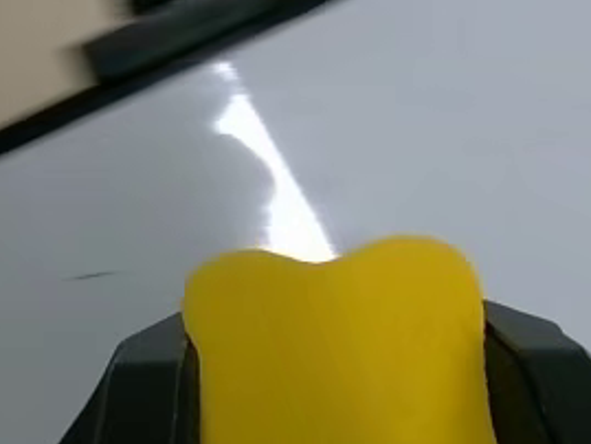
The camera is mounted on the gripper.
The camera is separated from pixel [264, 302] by 9.1 cm.
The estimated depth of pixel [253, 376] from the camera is 8.4 cm.
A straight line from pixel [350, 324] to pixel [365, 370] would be 0.6 cm long.
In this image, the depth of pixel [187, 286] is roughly 9.7 cm.
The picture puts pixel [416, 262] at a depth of 9.6 cm.
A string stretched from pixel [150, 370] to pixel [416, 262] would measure 3.2 cm.
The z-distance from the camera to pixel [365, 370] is 8.4 cm.
